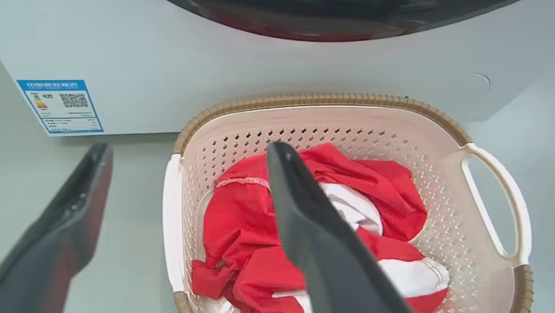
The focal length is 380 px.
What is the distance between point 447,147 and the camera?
42.9 centimetres

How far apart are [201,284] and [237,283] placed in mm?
44

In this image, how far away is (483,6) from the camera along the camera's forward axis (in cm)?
33.9

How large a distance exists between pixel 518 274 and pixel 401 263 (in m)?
0.09

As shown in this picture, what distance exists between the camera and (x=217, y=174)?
1.377 ft

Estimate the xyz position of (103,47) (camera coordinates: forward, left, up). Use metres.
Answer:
(0.325, 0.157, 0.100)

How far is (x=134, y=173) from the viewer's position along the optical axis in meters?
0.48

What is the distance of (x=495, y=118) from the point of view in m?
0.66

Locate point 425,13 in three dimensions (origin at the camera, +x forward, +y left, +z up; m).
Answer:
(0.330, -0.114, 0.113)

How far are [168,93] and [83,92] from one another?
0.09 metres

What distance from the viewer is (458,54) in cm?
43.2

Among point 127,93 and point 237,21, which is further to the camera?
point 127,93

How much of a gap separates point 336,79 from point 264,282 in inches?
8.77

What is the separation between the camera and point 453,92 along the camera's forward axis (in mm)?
499

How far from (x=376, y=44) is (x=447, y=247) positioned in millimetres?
216

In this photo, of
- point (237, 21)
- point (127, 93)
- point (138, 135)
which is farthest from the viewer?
point (138, 135)

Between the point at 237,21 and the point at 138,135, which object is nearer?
the point at 237,21

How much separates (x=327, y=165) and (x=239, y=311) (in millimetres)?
181

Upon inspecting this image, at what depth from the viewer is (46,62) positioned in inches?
12.89

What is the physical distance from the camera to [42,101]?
0.38 metres

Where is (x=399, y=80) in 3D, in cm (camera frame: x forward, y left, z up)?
(45.5, -13.0, 8.3)

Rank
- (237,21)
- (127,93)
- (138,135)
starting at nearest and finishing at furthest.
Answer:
(237,21), (127,93), (138,135)
